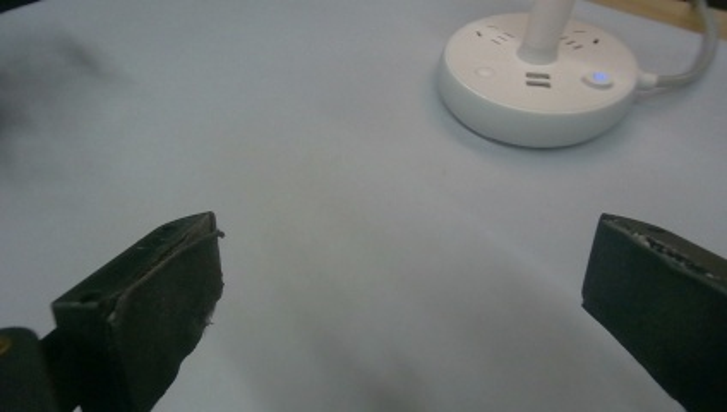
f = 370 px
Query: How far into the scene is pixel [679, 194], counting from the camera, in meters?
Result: 0.197m
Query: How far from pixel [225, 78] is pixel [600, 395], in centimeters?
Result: 30.5cm
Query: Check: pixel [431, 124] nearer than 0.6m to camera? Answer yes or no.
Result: Yes
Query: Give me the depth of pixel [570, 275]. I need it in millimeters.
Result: 173mm
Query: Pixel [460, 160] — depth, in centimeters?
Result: 22.3cm
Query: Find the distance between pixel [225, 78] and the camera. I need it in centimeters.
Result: 29.3cm
